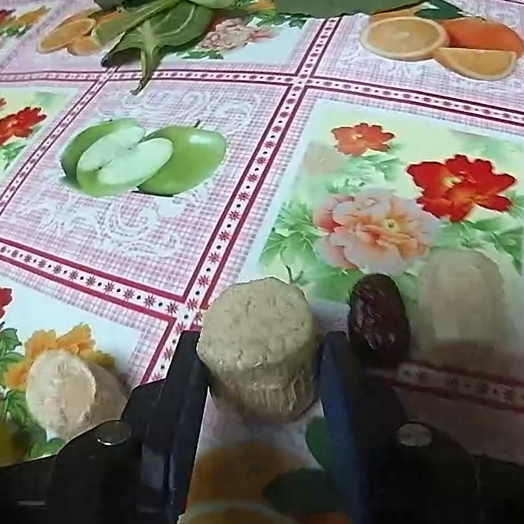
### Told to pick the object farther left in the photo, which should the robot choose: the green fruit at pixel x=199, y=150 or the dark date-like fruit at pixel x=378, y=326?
The green fruit.

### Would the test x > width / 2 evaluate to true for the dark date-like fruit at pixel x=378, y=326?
Yes.

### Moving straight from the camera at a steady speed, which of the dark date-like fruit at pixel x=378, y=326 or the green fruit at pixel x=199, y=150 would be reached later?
The green fruit.

